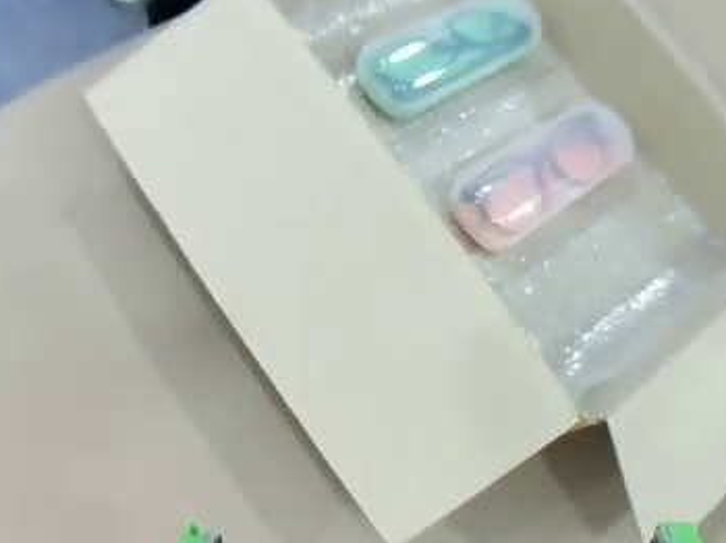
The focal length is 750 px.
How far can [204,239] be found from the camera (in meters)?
0.432

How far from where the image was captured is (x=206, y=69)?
44.8cm

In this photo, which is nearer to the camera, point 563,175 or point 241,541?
point 241,541

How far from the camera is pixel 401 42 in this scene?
545mm

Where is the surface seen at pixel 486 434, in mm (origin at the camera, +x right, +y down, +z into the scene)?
(67, 88, 399)

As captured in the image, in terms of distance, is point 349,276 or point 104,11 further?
point 104,11

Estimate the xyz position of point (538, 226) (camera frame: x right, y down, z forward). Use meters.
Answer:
(0.128, -0.034, 0.541)

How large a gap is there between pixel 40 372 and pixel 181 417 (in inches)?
3.73

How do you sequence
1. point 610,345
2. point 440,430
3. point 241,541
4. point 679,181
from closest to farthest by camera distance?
point 440,430
point 241,541
point 610,345
point 679,181

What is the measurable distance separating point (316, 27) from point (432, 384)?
0.955 ft

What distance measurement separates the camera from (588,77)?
59.7 cm

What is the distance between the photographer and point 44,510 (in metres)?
0.410

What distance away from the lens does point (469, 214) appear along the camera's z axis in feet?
1.684

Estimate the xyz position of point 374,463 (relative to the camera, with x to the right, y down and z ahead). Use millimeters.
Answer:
(6, 105, 404)

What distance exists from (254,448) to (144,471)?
70 mm

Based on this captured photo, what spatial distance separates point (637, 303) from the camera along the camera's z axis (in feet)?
1.761

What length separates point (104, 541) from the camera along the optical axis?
0.412m

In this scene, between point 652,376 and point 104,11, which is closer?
point 652,376

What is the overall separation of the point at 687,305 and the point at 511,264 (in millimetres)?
131

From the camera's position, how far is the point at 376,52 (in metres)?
0.539

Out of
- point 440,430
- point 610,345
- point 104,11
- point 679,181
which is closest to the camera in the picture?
point 440,430

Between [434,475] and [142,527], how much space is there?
17.9cm

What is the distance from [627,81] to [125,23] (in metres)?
1.324
